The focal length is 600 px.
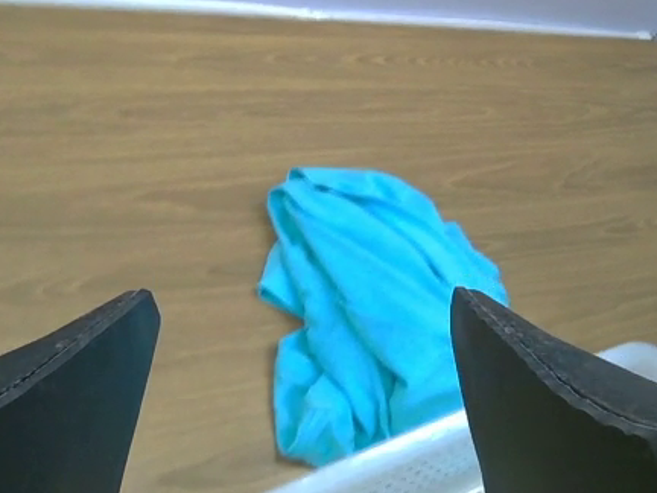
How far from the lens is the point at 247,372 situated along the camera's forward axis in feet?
1.420

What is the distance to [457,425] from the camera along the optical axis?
34.7 centimetres

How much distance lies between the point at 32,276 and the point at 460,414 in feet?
1.017

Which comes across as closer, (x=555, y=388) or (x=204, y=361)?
(x=555, y=388)

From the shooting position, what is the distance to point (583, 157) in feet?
2.179

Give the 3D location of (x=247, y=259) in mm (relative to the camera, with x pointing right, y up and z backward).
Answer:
(-66, -10, -481)

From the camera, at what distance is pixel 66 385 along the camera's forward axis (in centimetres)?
9.9

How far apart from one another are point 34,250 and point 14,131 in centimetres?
11.6

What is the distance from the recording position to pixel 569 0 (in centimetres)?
76.7

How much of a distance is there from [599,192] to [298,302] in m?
0.378

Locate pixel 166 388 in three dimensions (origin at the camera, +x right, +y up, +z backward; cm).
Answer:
(-11.2, -9.8, -41.1)

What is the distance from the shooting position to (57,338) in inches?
4.28

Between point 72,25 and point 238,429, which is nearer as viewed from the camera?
point 238,429

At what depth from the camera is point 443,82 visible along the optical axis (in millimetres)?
667

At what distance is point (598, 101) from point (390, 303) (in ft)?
1.574

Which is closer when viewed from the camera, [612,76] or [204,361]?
[204,361]

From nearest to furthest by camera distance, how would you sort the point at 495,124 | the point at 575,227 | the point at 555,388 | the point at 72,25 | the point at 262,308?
1. the point at 555,388
2. the point at 262,308
3. the point at 72,25
4. the point at 575,227
5. the point at 495,124

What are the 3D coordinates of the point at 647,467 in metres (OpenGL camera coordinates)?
(0.033, -0.023, -0.061)

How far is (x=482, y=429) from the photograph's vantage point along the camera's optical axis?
123 mm

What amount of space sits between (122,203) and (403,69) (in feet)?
1.145

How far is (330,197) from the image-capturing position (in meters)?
0.472

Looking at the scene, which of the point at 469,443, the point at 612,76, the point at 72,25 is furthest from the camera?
the point at 612,76

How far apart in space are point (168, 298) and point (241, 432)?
11.3 cm
